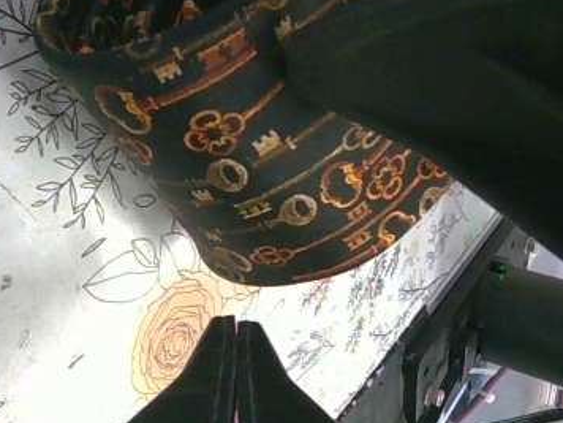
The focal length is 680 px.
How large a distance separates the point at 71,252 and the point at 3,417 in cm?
4.0

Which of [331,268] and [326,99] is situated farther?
[331,268]

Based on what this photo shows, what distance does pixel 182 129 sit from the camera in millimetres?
118

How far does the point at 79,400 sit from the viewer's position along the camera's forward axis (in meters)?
0.17

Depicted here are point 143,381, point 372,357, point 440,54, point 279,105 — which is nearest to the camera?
point 440,54

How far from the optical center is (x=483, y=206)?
42.3cm

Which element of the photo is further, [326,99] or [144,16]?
[144,16]

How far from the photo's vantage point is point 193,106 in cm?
11.5

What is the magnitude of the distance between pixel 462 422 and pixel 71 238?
1.237 feet

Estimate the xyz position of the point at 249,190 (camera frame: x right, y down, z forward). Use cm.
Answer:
(-0.6, -0.4, 13.0)

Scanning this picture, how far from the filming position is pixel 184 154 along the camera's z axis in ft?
0.41

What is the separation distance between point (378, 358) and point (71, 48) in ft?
0.81

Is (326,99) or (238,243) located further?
(238,243)

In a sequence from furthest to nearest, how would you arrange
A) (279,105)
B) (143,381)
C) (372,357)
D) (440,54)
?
1. (372,357)
2. (143,381)
3. (279,105)
4. (440,54)

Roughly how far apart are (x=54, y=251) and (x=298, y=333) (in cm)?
12.7

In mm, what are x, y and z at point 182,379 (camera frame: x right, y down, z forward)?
(-16, 26, 105)

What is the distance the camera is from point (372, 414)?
33.9cm

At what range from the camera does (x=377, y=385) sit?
0.34 m

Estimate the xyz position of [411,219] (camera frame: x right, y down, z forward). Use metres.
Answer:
(0.028, 0.002, 0.149)

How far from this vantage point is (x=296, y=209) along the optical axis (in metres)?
0.14

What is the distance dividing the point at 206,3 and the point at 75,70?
37mm

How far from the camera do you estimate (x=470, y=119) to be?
0.10m
